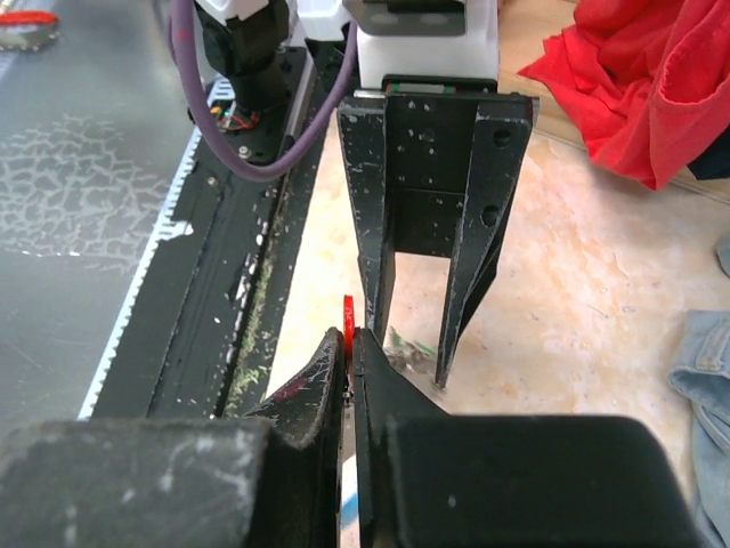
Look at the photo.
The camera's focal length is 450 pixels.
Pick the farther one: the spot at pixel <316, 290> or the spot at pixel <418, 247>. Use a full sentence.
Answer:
As for the spot at pixel <316, 290> and the spot at pixel <418, 247>, the farther away is the spot at pixel <316, 290>.
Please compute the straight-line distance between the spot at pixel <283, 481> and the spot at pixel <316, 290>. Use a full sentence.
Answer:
The 3D distance between the spot at pixel <283, 481> and the spot at pixel <316, 290> comes to 0.407 m.
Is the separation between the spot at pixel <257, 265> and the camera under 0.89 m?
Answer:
Yes
